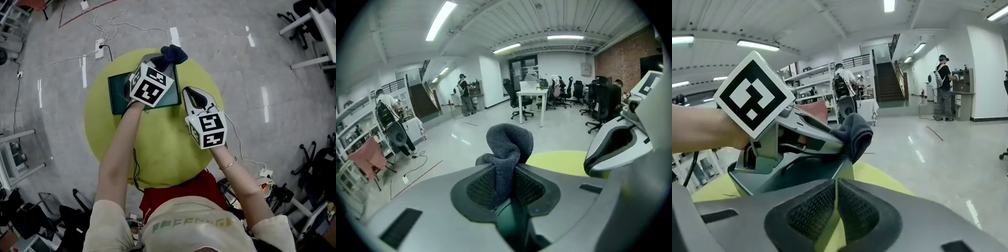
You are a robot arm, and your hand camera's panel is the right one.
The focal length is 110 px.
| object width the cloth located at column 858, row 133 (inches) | 2.3 |
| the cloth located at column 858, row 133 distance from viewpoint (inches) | 7.5 |
